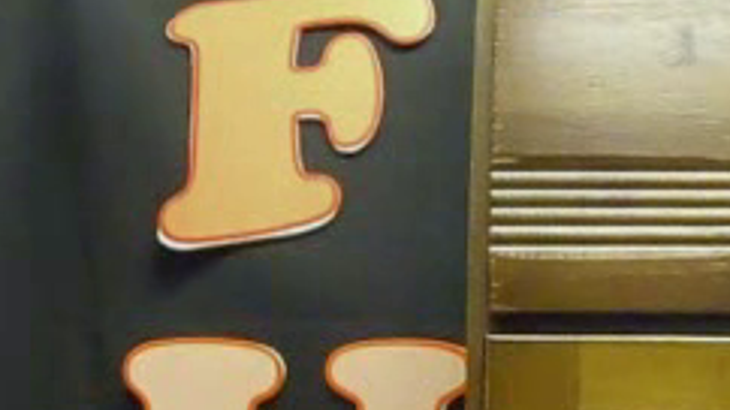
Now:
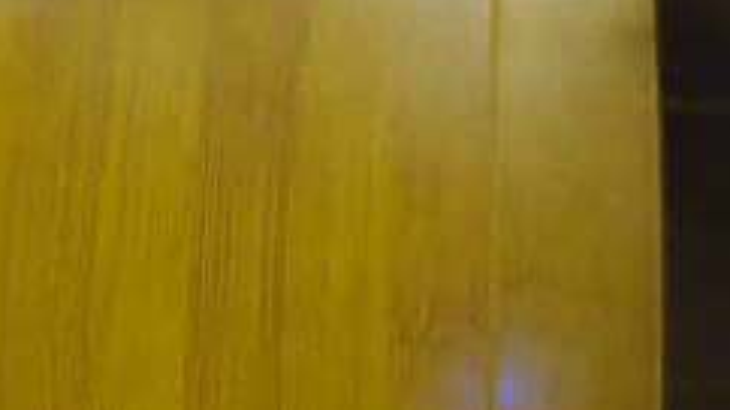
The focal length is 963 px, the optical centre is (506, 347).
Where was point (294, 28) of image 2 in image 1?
out of view
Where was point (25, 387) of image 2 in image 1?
out of view
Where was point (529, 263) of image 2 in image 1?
out of view
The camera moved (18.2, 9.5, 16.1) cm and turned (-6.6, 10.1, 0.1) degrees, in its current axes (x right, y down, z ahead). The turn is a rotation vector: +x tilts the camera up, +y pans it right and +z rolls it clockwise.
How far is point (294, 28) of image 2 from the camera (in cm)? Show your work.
In image 1: out of view, so can't triangulate
Depth: about 17.6 cm
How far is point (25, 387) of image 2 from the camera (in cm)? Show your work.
In image 1: out of view, so can't triangulate
Depth: about 17.1 cm
